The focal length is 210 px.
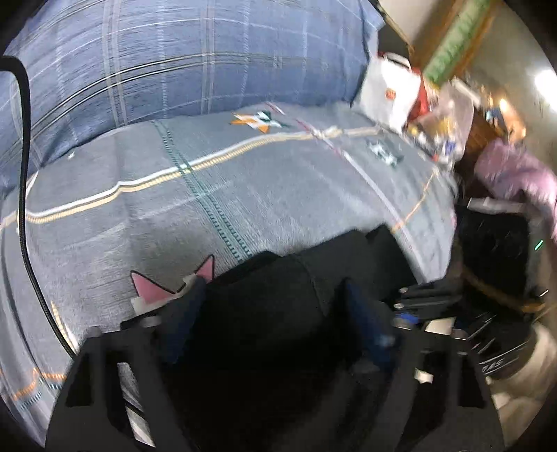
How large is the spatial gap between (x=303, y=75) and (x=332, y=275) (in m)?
0.47

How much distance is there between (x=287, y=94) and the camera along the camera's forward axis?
0.42 metres

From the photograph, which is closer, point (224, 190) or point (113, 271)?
point (113, 271)

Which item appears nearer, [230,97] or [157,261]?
[157,261]

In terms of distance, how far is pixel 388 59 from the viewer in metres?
0.46

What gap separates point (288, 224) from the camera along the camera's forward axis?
20.9cm

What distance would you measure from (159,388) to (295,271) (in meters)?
0.12

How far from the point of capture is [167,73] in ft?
0.76

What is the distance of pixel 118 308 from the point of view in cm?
11.7

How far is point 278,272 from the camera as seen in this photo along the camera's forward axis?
0.468 ft

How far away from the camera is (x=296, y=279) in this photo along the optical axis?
14.2 cm

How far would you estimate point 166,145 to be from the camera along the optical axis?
0.746ft

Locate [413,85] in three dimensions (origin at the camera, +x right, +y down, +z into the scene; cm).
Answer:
(42.3, -44.2, 44.9)

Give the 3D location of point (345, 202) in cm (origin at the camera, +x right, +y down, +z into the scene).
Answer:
(8.6, -3.1, 25.7)

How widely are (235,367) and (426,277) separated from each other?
0.29 metres

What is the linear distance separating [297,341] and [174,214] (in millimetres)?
143

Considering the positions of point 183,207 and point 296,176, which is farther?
point 296,176

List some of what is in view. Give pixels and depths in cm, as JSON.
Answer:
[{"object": "blue plaid pillow", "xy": [174, 59], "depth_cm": 22.1}, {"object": "grey striped bedsheet", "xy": [244, 195], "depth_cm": 21.3}]
